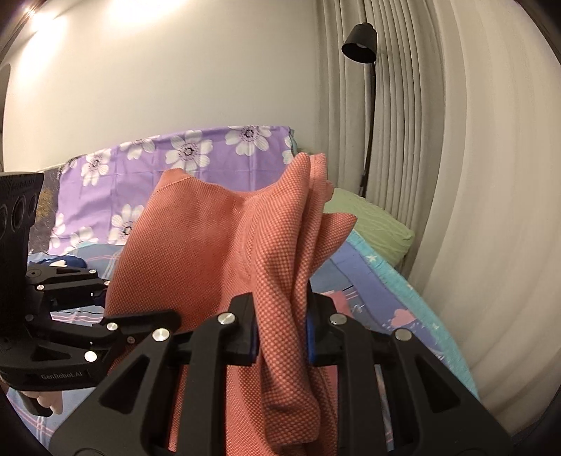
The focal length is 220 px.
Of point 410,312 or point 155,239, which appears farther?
point 410,312

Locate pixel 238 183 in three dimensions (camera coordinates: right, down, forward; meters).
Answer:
(-0.207, -0.189, 1.019)

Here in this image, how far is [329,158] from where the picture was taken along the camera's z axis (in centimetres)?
124.7

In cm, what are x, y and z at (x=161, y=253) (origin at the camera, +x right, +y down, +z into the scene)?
(-8.3, 2.1, 13.2)

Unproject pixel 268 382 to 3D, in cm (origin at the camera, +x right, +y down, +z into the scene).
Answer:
(-0.5, 6.2, 6.6)

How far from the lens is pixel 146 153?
0.918 metres

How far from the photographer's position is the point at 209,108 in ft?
3.567

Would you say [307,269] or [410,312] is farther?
[410,312]

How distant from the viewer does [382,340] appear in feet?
0.213

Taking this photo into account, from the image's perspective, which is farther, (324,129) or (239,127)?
(324,129)

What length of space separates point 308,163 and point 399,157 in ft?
2.463

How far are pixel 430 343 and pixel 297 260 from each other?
406mm

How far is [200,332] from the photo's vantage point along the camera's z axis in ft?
0.216

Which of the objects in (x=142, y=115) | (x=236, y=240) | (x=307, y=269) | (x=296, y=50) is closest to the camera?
(x=307, y=269)

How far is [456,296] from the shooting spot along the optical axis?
49.6cm

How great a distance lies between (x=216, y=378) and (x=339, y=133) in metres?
1.240

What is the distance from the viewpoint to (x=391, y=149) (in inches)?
29.36

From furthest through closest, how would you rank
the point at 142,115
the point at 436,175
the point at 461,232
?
the point at 142,115, the point at 436,175, the point at 461,232

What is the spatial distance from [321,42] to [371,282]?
1454 mm

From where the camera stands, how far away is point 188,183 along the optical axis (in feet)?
0.579

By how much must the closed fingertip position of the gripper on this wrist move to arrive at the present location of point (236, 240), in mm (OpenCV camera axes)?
(-35, -23, 32)

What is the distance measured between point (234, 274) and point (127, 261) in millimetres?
77

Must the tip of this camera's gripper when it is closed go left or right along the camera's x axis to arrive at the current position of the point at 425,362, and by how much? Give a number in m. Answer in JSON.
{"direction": "right", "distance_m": 0.046}

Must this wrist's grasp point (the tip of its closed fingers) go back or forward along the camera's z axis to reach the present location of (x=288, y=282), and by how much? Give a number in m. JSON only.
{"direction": "back", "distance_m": 0.039}

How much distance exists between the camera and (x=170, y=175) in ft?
0.596

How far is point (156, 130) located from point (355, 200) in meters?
1.125

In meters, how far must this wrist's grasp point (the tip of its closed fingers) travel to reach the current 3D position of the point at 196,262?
0.064
